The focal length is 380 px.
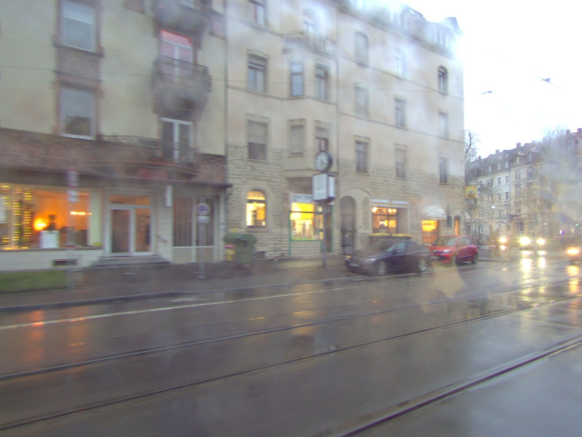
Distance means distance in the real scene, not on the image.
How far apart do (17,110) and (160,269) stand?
781 cm

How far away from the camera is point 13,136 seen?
14.6m

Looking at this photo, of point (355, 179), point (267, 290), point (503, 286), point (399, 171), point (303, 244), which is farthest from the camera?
point (399, 171)

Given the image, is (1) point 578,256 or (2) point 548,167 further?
(2) point 548,167

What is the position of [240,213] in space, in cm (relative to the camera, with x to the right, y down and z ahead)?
(-256, -22, 1972)

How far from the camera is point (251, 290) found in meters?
16.2

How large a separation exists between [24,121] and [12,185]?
94.1 inches

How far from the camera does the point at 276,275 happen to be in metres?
13.9

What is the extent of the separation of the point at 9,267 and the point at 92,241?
11.4 ft

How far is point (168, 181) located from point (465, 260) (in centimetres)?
1610

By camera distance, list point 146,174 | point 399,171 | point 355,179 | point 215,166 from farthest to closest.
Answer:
point 399,171, point 355,179, point 215,166, point 146,174

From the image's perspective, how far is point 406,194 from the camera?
27068 mm

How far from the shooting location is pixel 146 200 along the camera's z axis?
65.1 ft

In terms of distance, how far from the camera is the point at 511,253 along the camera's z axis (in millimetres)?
25215

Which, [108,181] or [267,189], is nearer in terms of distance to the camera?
[108,181]

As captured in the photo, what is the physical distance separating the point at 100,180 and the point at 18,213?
15.5 feet

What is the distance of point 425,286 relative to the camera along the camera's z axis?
412 inches

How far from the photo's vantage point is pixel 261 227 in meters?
20.3

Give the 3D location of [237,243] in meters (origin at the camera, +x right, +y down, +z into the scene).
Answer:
(-2.19, 0.99, 15.80)

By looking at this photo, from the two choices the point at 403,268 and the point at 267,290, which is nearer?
the point at 403,268

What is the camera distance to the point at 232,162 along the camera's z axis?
1952 centimetres

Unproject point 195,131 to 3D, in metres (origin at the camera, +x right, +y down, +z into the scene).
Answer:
(-4.58, -3.98, 18.52)

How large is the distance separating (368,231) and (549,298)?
16023mm
